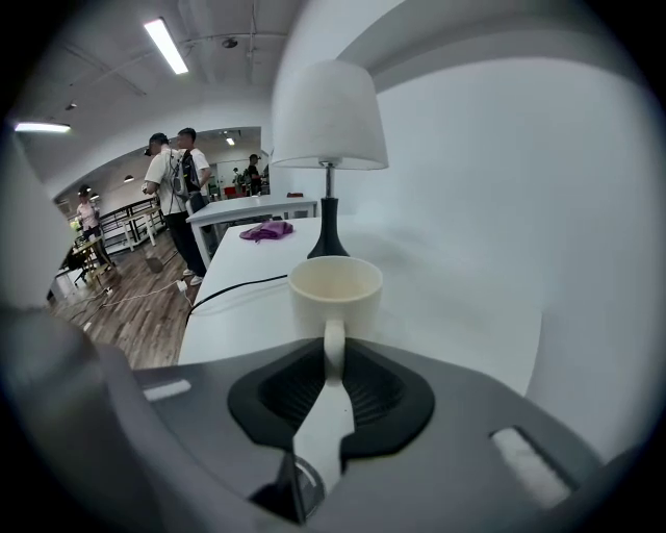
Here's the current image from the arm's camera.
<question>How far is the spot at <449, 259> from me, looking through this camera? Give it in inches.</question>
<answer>14.4 in.</answer>
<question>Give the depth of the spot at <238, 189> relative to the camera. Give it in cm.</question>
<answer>About 375.0 cm from the camera.</answer>
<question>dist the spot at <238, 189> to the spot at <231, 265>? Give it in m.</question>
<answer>Somewhere around 4.740 m.</answer>
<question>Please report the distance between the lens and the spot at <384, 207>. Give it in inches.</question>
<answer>Roughly 22.4 in from the viewpoint.</answer>
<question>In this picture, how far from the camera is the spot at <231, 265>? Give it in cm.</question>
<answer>29.7 cm or so.</answer>
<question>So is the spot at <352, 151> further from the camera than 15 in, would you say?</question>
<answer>no</answer>
